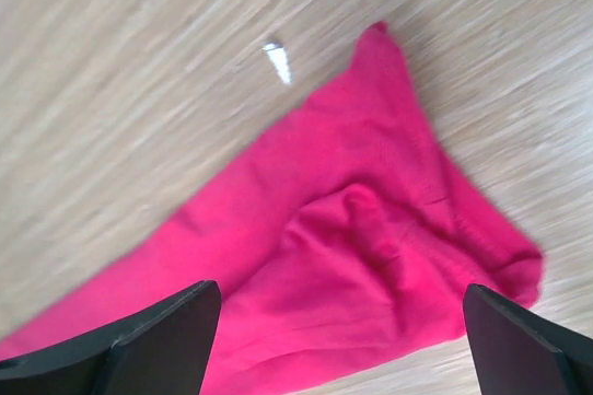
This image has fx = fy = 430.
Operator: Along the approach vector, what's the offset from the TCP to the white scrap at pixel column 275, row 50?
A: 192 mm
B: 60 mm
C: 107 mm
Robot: A
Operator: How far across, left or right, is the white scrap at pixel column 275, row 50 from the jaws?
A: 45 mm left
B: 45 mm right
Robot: A
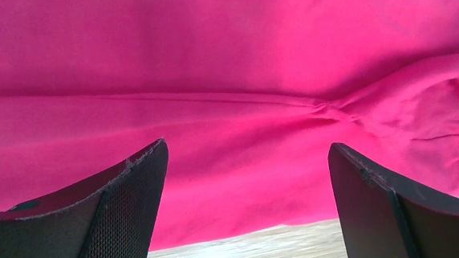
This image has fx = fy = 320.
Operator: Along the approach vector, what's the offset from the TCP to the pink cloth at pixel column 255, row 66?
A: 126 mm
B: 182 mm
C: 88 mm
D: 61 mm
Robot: D
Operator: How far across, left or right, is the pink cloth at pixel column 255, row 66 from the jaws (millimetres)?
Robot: 3 mm right
